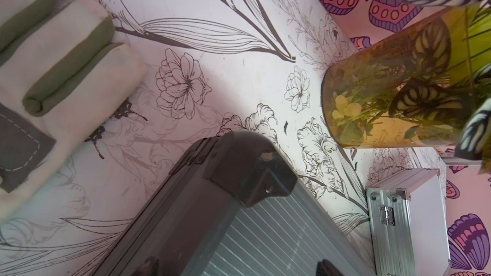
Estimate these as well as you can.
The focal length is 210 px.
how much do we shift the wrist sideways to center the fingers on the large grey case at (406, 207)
Right 27.8 cm
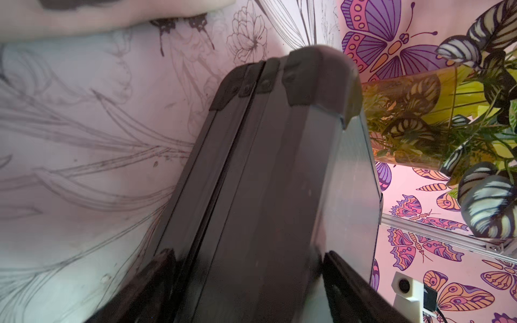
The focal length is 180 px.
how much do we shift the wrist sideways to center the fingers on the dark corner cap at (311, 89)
Right 3.3 cm
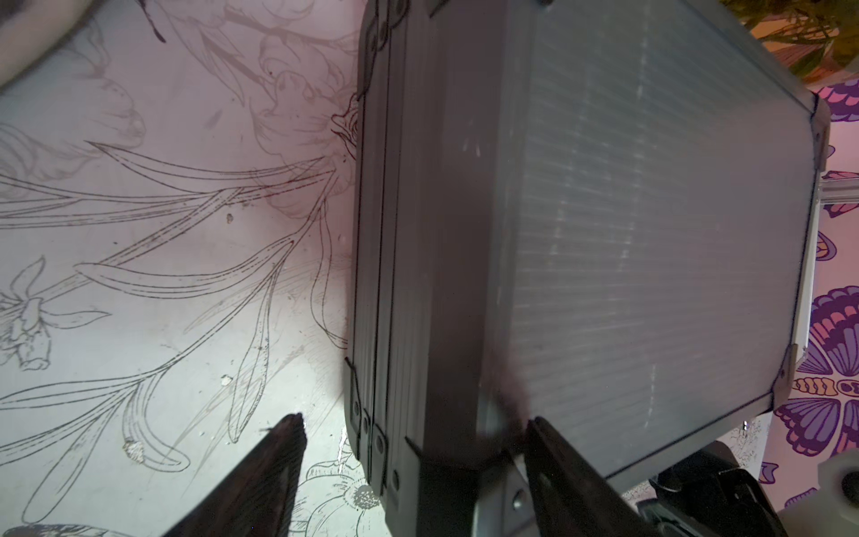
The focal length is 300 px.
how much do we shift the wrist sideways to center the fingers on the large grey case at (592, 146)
Right 5.7 cm
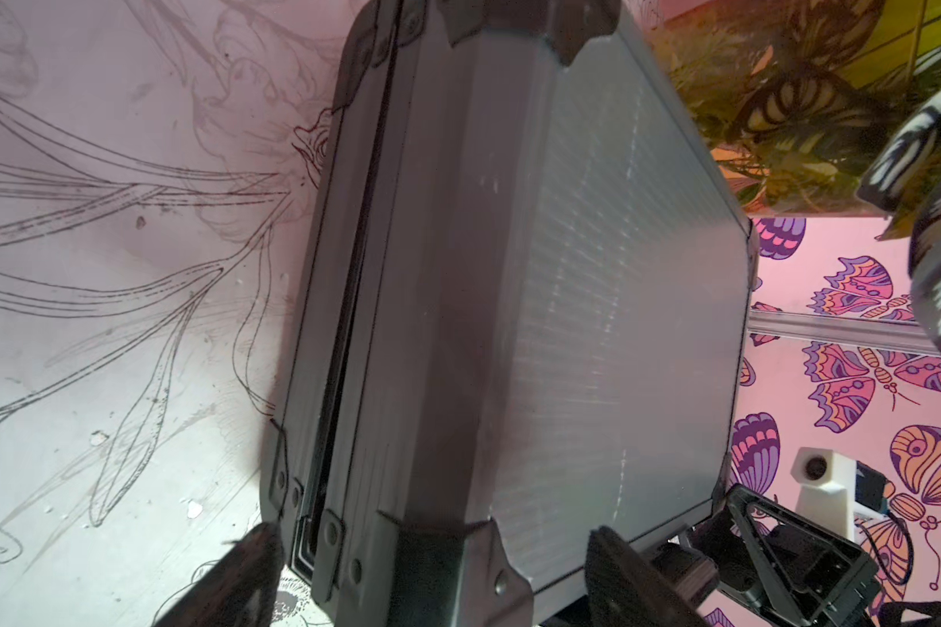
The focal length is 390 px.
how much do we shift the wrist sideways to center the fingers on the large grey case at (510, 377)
Right 2.0 cm
